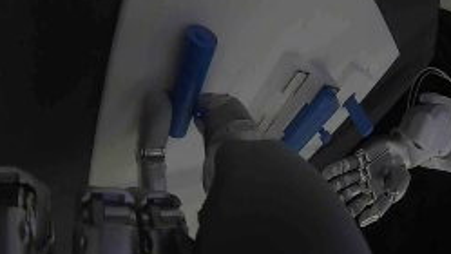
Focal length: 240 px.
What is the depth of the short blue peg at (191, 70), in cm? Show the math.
Actual size ≈ 5.5 cm
Edges: (176, 136), (203, 25)
Size in the image = √((203 - 176)² + (136 - 25)²) = 114 px
Depth = focal length · actual size / size in the image = 240 · 5.5 / 114 = 11.6 cm
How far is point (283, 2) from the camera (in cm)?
11.4
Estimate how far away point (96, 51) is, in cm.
9.4
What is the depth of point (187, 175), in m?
0.201
